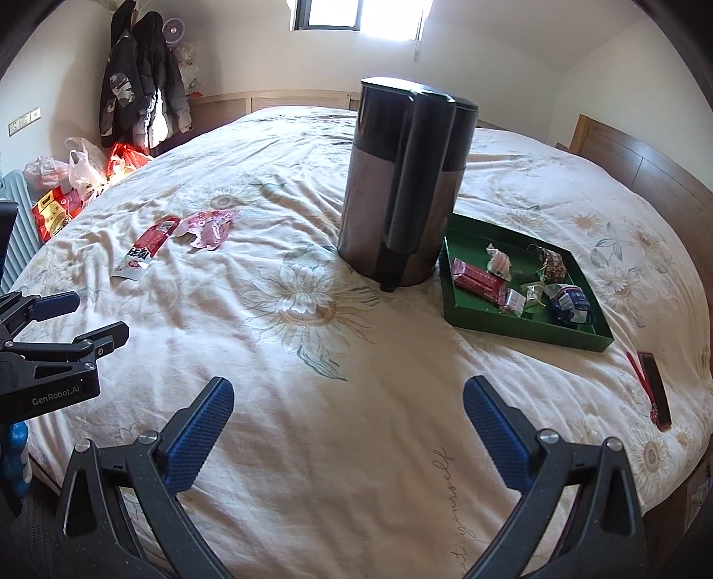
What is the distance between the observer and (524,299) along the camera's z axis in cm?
32.5

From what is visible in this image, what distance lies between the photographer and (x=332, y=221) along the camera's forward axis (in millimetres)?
422

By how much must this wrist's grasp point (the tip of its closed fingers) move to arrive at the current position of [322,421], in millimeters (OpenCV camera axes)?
(-20, 54, 57)

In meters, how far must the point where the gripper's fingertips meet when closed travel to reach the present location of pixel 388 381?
0.102

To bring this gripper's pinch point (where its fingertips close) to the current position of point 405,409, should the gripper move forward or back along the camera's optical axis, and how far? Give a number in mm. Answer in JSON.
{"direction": "forward", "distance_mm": 73}

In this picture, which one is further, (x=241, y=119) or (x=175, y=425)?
(x=241, y=119)

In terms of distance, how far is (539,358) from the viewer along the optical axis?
27.0 cm

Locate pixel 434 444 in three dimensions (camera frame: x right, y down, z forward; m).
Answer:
(0.066, 0.114, 0.185)

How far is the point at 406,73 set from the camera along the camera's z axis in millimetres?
1441

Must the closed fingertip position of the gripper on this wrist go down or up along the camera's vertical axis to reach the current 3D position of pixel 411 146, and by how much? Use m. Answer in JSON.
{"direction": "up", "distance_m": 0.150}

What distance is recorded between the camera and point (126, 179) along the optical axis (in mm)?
541

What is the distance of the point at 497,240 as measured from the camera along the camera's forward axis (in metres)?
0.441

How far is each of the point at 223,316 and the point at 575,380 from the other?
0.410 meters

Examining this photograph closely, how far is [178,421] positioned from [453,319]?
285 millimetres

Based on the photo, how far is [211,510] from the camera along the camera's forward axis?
0.129 m

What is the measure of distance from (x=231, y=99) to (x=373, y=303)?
2353 millimetres

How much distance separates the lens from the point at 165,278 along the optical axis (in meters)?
0.285

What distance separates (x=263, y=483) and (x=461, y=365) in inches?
7.82

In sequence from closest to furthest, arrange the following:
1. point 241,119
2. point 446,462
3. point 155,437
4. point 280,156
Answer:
1. point 155,437
2. point 446,462
3. point 280,156
4. point 241,119

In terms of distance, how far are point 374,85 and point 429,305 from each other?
0.813 ft

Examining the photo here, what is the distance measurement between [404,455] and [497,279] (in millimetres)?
286

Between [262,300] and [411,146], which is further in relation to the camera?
[262,300]

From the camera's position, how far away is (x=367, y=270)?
1.127 feet

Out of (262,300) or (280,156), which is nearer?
(262,300)

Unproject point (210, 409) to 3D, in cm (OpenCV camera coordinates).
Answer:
(-5.2, 4.2, 8.7)

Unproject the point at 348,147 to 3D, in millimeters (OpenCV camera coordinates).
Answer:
(-1, -438, 714)

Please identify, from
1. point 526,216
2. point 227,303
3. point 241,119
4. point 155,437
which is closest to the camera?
point 155,437
